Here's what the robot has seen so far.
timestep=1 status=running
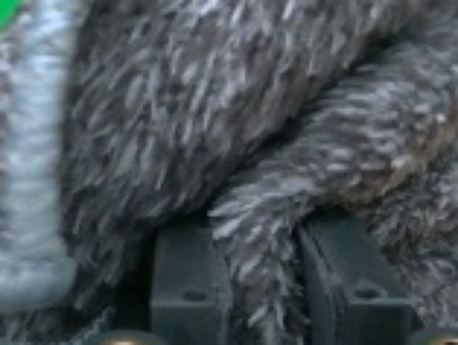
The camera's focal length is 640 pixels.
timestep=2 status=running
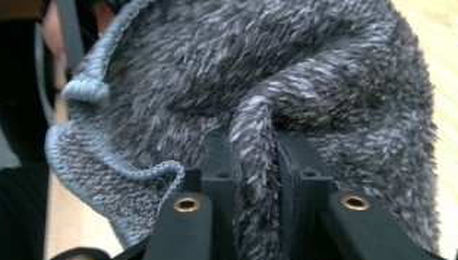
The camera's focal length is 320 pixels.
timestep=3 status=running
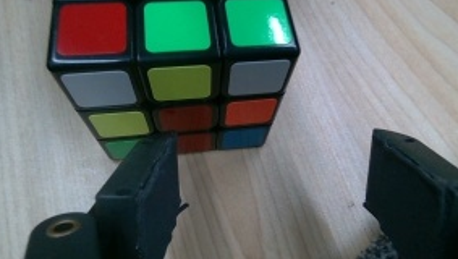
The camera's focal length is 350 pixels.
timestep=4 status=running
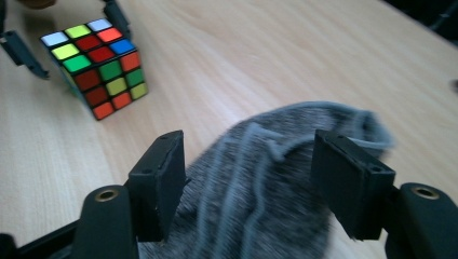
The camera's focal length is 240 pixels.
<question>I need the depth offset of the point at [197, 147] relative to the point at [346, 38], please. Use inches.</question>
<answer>About -5.3 inches</answer>
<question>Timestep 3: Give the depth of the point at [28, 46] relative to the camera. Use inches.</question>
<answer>About 5.6 inches</answer>
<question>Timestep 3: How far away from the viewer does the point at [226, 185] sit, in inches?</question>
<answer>About 4.9 inches</answer>
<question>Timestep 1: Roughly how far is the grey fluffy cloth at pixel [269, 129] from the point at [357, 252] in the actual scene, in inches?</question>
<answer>About 0.8 inches</answer>
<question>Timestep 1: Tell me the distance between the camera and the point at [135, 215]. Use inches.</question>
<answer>About 3.3 inches</answer>
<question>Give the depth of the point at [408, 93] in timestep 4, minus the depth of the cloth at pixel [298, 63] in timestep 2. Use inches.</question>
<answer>7.8 inches</answer>
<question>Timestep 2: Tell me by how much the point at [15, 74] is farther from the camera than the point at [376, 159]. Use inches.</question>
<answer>About 10.8 inches</answer>
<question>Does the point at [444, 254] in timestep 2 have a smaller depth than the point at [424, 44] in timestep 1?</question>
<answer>No</answer>
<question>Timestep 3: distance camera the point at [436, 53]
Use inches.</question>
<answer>About 6.1 inches</answer>
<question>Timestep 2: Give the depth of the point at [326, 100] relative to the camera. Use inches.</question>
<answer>About 3.7 inches</answer>
